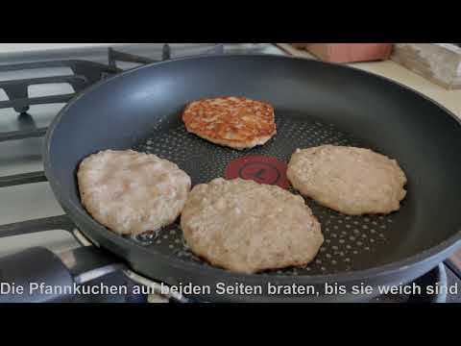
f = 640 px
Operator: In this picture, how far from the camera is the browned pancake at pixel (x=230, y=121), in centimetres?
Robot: 51.1
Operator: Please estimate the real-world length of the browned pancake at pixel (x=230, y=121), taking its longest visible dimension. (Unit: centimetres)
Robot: 7.4
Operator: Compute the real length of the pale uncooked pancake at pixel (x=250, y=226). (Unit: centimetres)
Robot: 9.4
